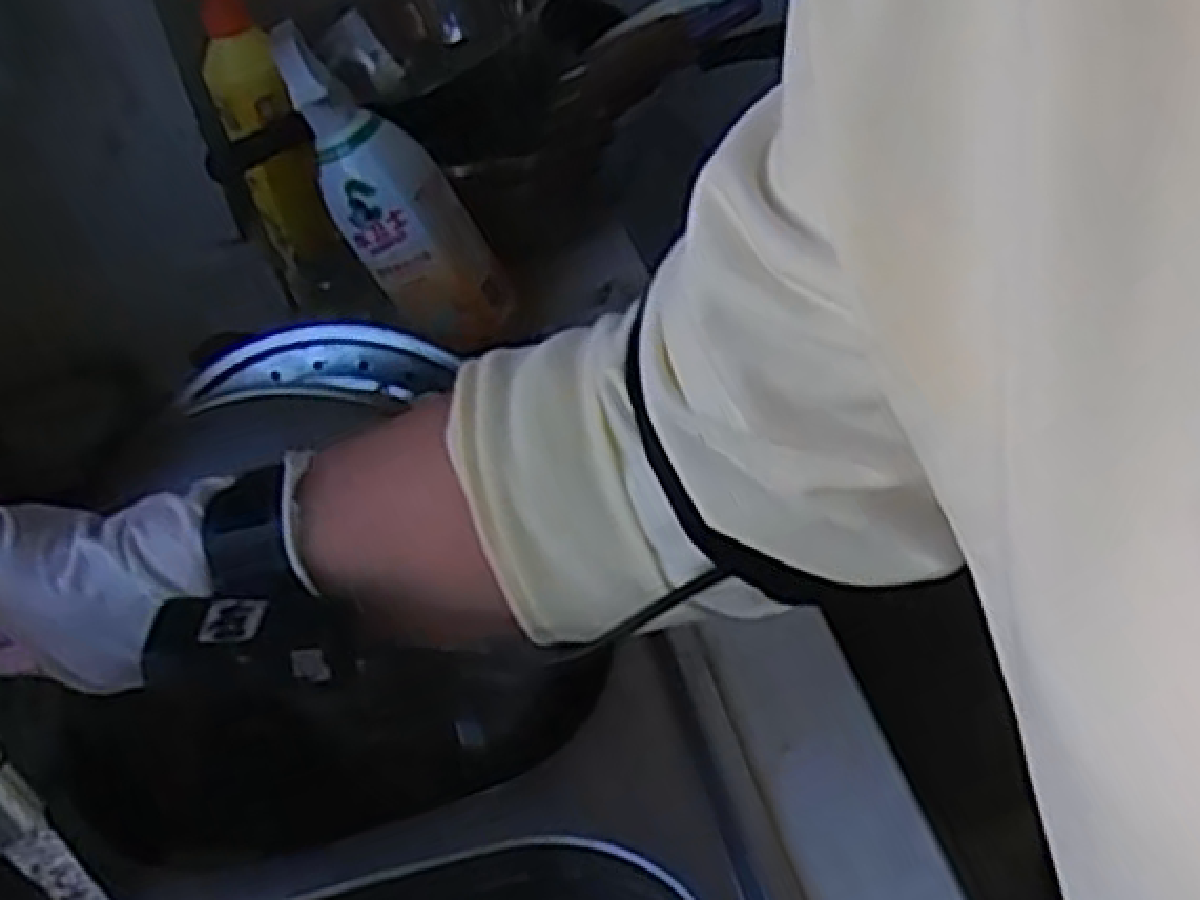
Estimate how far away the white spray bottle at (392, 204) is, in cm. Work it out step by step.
Endpoints: (275, 27), (486, 345)
Real span ≈ 24.9 cm
Span in the image = √((486 − 275)² + (345 − 27)²) = 382 px
Focal length ≈ 1220 px
Distance = focal length × real span ÷ span in the image = 1220 × 24.9 ÷ 382 = 79.5 cm
